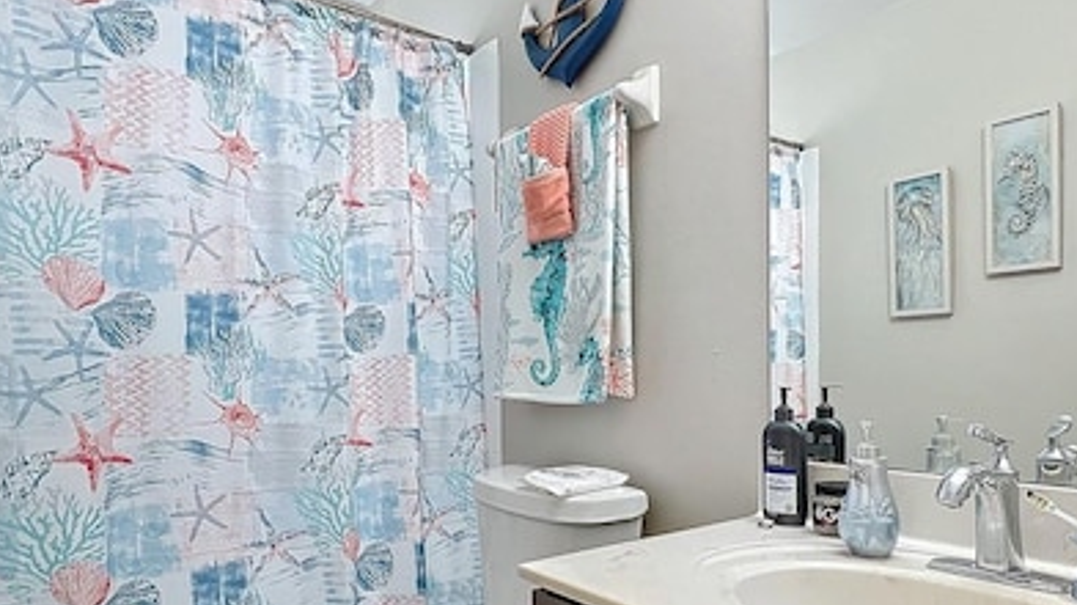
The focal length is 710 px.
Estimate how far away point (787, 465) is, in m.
1.167
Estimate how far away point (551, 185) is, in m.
1.539
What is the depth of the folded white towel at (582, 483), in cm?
141.3
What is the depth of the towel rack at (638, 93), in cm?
142.8
